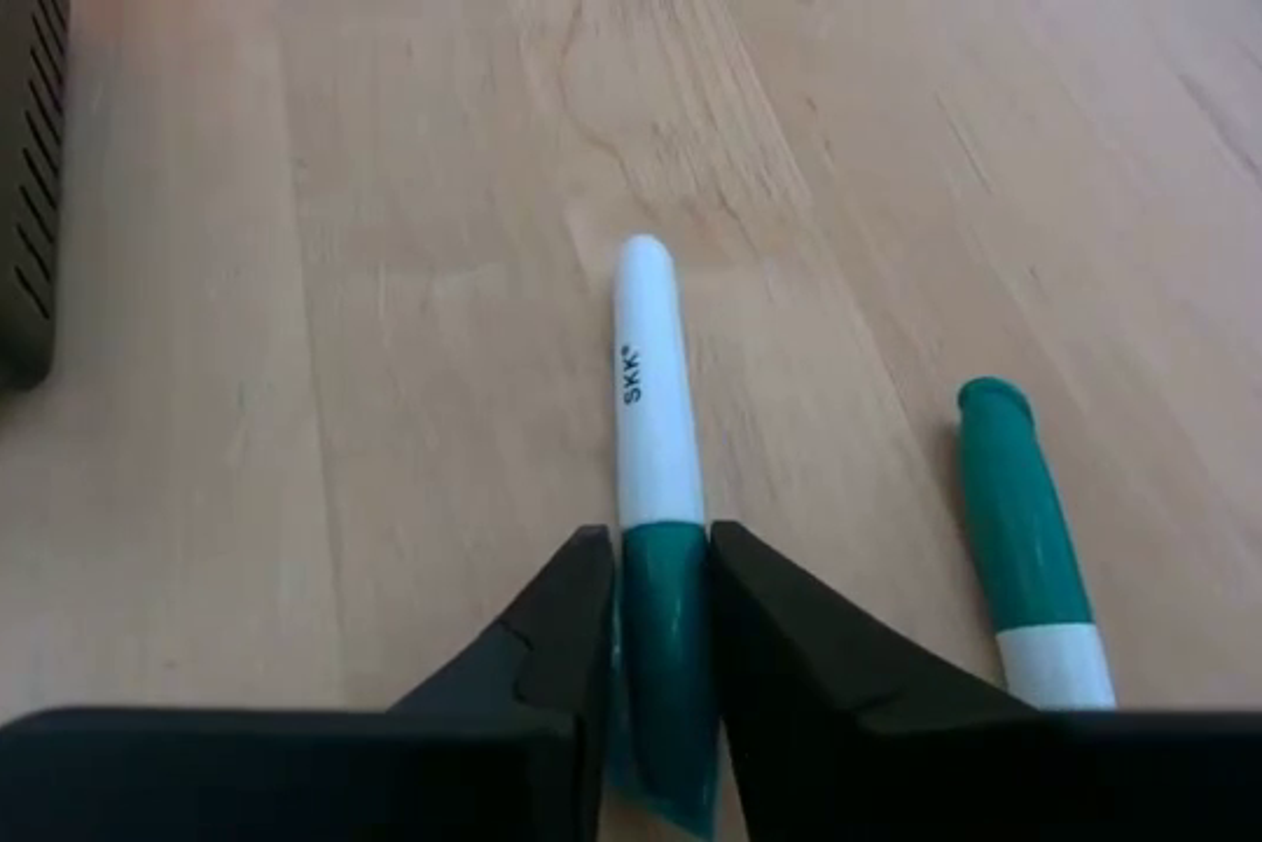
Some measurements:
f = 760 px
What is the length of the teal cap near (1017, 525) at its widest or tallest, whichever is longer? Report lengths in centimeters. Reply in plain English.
around 3.7 centimeters

